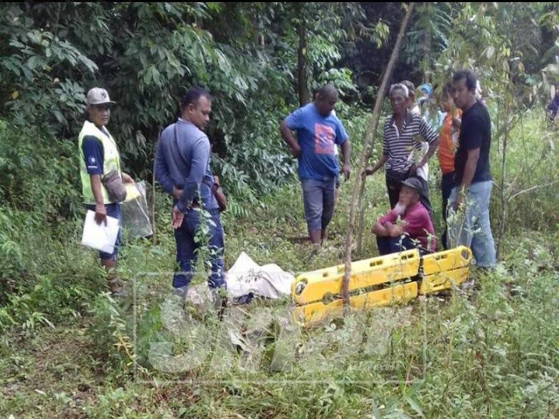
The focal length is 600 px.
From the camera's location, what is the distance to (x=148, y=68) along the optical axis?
563 centimetres

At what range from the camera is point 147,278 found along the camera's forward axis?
3.92m

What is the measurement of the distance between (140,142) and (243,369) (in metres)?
3.99

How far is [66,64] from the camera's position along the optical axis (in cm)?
607

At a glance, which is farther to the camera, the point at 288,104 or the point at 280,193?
the point at 288,104

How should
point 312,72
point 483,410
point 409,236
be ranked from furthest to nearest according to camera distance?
point 312,72
point 409,236
point 483,410

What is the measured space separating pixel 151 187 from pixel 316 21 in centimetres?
246

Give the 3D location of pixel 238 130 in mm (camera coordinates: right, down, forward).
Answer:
(-536, -1041, 7918)

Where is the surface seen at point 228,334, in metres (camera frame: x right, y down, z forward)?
(-0.29, 0.71, 3.40)

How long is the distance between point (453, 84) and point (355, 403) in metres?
2.37

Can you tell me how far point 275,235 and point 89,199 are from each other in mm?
2503

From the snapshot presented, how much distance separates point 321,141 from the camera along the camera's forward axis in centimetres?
538

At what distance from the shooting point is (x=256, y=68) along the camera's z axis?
24.8ft

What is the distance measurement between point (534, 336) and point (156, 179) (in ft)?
8.58

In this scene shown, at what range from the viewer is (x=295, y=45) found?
8469mm

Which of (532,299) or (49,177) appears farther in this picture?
(49,177)

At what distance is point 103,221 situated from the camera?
13.8 ft

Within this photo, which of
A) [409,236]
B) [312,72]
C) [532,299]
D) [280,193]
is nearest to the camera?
[532,299]

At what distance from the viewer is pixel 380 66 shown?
10891 millimetres

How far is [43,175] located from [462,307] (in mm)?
3876

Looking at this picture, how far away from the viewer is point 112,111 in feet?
21.1

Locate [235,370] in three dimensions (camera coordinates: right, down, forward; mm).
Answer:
(-233, 861, 3225)

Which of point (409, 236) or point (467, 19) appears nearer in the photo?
point (467, 19)
